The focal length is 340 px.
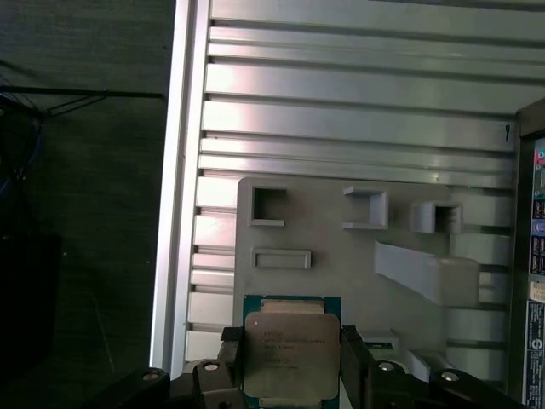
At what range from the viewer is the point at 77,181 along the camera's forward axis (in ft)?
3.934

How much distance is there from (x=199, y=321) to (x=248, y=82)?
0.829 feet

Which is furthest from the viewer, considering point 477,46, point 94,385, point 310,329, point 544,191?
point 94,385

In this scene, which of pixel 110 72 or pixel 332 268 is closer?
pixel 332 268

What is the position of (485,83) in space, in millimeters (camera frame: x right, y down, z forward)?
(227, -132, 353)

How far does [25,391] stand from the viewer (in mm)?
1165

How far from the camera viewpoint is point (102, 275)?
118.1cm

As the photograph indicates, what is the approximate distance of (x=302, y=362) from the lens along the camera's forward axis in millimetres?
150

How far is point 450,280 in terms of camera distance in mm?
201

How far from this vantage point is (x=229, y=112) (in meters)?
0.352

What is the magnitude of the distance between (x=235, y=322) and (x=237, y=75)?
253 millimetres

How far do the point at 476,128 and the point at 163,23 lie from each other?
3.984ft

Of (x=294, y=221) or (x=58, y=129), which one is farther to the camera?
(x=58, y=129)

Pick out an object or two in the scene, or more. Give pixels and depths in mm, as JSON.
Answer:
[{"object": "cpu", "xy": [289, 353], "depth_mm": 150}, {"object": "slatted aluminium worktop", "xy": [341, 95], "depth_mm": 352}]

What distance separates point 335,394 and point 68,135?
4.417 ft

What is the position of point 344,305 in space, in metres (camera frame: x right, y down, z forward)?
(0.074, 0.098, 0.339)

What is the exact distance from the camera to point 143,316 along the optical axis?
117.4 centimetres

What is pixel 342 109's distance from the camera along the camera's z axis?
0.352 meters
